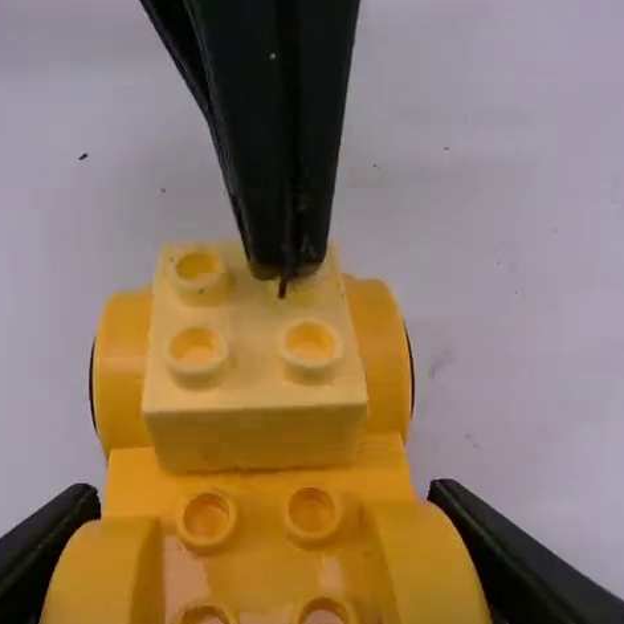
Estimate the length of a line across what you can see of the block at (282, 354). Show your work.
Actual span ≈ 3.2 cm
Opposite edges: (146, 360), (358, 351)
Span in the image = √((358 − 146)² + (360 − 351)²) = 212 px
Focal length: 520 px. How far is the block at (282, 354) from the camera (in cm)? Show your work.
Depth = focal length × actual span ÷ span in the image = 520 × 3.2 ÷ 212 = 7.8 cm
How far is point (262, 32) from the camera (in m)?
0.06
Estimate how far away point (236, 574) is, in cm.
7.7
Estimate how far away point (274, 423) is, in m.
0.08
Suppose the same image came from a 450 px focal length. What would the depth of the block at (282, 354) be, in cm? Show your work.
Depth = focal length × actual span ÷ span in the image = 450 × 3.2 ÷ 212 = 6.8 cm
